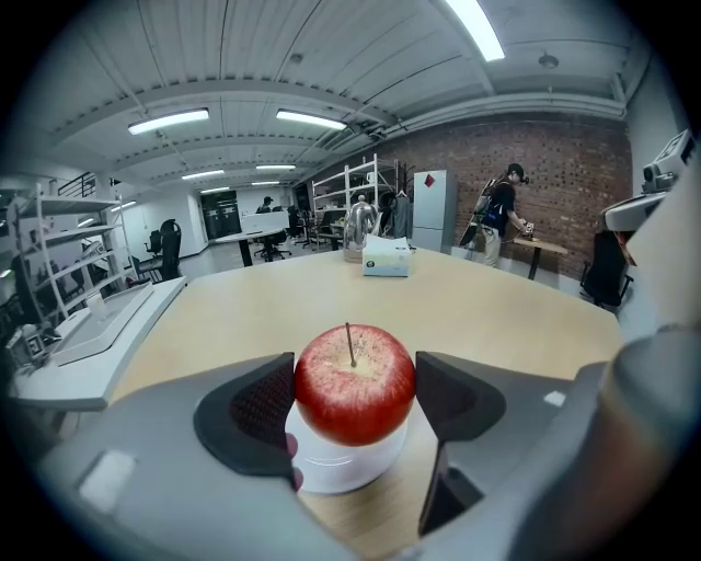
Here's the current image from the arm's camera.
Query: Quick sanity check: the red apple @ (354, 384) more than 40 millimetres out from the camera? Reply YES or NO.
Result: YES
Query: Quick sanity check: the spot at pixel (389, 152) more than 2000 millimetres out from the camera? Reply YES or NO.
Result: YES
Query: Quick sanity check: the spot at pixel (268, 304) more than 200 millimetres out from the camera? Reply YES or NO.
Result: YES
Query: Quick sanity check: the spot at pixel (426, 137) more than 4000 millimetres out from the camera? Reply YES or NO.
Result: NO
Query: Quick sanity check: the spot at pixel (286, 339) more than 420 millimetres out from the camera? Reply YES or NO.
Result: NO
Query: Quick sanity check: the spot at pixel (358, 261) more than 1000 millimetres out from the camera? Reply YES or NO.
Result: NO
